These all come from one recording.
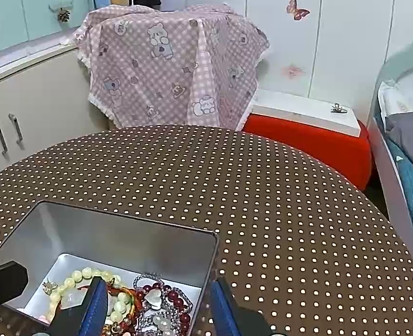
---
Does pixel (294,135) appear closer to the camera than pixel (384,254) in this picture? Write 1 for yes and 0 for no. 0
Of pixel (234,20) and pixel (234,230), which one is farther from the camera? Pixel (234,20).
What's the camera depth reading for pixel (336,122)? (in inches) Roughly 51.4 in.
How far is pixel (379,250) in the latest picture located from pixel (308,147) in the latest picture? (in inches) Roughly 45.5 in.
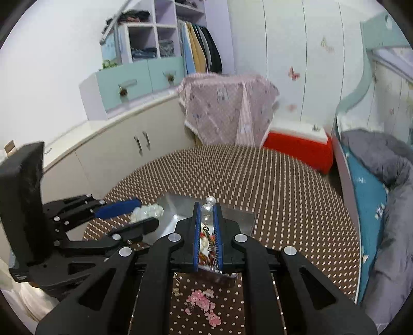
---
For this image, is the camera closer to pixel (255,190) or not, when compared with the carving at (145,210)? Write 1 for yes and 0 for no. 0
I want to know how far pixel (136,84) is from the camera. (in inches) Roughly 31.6 in.
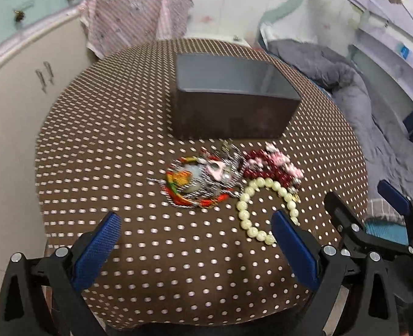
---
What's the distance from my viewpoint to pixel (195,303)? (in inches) Roughly 4.7 in.
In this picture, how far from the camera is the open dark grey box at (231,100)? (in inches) Roughly 6.7 in.
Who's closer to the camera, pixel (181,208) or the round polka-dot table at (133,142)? Pixel (181,208).
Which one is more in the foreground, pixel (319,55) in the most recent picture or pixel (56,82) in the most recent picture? Pixel (56,82) in the most recent picture.
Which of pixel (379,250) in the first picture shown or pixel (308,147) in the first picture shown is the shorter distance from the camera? Pixel (379,250) in the first picture shown.
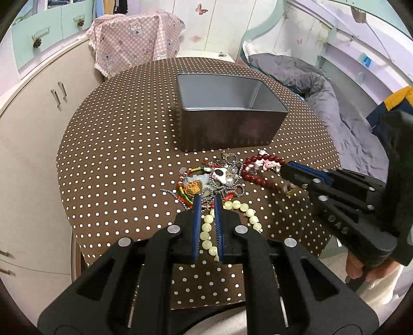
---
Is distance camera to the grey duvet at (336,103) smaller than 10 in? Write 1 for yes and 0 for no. 0
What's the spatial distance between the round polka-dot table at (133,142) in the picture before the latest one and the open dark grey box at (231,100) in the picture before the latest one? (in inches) Roughly 4.5 in.
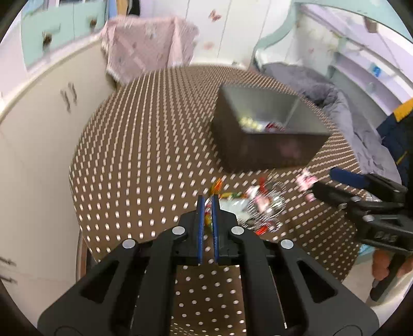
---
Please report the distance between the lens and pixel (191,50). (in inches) Roughly 45.4 in.
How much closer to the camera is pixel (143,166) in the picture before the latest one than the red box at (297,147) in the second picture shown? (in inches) 40.5 in.
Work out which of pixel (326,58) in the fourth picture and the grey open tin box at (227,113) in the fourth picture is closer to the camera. The grey open tin box at (227,113) in the fourth picture.
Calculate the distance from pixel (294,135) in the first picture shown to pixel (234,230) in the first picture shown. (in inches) Roughly 46.0 in.
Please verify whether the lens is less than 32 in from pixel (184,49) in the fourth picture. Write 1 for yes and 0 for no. 0
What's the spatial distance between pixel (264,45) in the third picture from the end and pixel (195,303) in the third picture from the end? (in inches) Roughly 66.1 in.
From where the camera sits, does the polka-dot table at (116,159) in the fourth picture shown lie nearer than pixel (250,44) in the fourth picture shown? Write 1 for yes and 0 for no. 1
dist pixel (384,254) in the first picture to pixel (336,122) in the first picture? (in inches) Roughly 46.2 in.
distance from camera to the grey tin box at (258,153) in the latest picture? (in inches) Roughly 6.2 in.
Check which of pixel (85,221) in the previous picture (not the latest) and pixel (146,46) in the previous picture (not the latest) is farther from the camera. Pixel (146,46) in the previous picture (not the latest).
